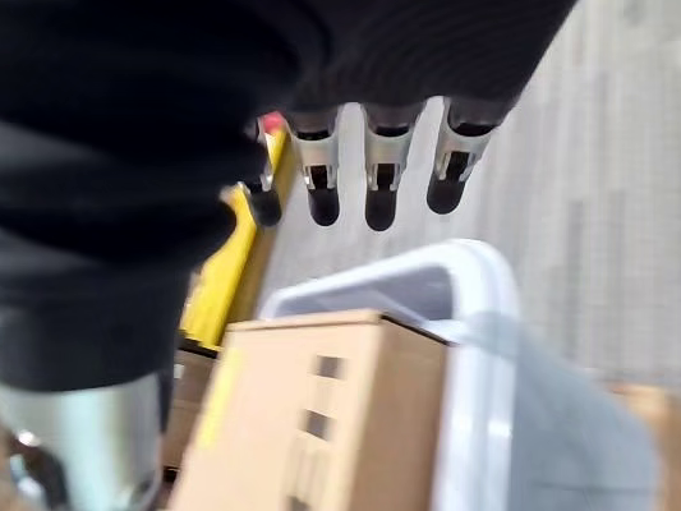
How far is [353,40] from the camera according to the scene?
0.064m

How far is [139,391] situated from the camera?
0.270 ft

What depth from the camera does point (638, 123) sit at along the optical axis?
795mm

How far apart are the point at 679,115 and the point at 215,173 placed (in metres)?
0.934

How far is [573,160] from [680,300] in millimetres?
360

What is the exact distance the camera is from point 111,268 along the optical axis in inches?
2.38

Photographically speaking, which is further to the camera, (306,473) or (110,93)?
(306,473)

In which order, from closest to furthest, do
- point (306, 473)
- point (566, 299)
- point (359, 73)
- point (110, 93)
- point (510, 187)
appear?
point (110, 93)
point (359, 73)
point (306, 473)
point (566, 299)
point (510, 187)

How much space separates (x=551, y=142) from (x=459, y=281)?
0.768m

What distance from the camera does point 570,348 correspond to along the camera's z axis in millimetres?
707

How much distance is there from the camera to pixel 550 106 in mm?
974

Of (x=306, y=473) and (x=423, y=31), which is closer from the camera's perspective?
(x=423, y=31)

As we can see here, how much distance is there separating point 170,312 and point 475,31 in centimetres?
7.1

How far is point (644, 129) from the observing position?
2.561 ft

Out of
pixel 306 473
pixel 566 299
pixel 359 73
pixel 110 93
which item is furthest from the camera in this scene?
pixel 566 299

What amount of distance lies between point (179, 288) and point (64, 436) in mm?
44

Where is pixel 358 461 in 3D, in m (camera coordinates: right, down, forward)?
(0.012, 0.135, 0.255)

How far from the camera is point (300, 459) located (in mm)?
290

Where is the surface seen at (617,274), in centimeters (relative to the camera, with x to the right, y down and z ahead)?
(46.3, 3.3, 70.4)

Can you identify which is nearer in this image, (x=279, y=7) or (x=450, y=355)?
(x=279, y=7)

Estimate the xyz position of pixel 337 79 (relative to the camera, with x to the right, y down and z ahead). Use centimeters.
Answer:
(-0.1, -3.1, 7.4)

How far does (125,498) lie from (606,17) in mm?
1216

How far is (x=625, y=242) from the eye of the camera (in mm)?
717
